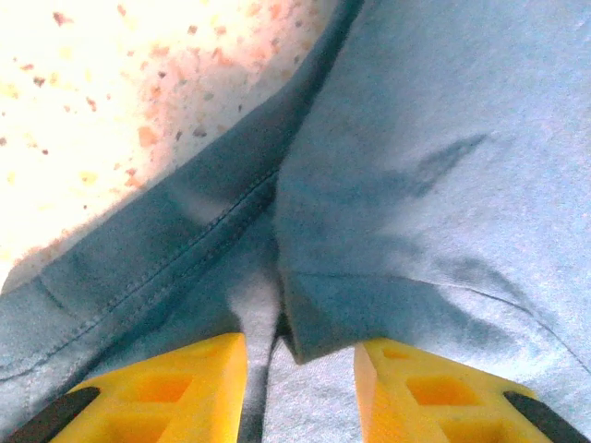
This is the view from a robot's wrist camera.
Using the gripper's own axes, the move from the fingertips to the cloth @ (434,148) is 3.9 cm right, 4.4 cm up and 3.8 cm forward.
